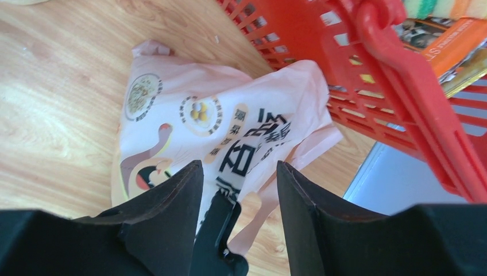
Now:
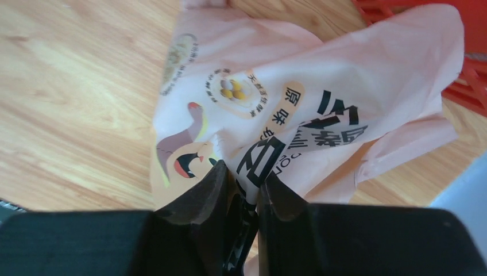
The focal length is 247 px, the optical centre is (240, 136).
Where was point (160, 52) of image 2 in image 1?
[113, 88]
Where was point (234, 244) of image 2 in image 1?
moved
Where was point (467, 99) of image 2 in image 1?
[333, 114]
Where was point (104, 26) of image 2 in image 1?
[62, 66]
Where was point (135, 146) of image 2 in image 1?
[84, 172]
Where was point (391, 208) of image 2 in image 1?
on the gripper
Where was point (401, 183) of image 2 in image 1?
hidden
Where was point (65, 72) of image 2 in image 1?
[16, 104]
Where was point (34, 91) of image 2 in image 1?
out of view
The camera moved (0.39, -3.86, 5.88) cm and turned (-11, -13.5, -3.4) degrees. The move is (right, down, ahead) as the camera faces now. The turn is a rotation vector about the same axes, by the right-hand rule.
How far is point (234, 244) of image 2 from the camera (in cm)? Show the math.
Same point in image 1: it moved, so can't triangulate
Depth ≈ 11.2 cm
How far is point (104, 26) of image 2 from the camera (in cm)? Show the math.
Same point in image 1: (62, 66)
Lens distortion: small
Corrected for the turn = (62, 66) rotated by (11, 13.5, 3.4) degrees = (135, 15)
Disparity in x = 135 - 104 = 31 px
Pixels from centre = 135 - 240 = -105 px
Depth = (focal length * move right - pixels from centre * move ahead) / disparity = (247 * 0.39 - (-105) * 5.88) / 31 = (96.33 - (-617.4)) / 31 = 713.73 / 31 = 23.0 cm
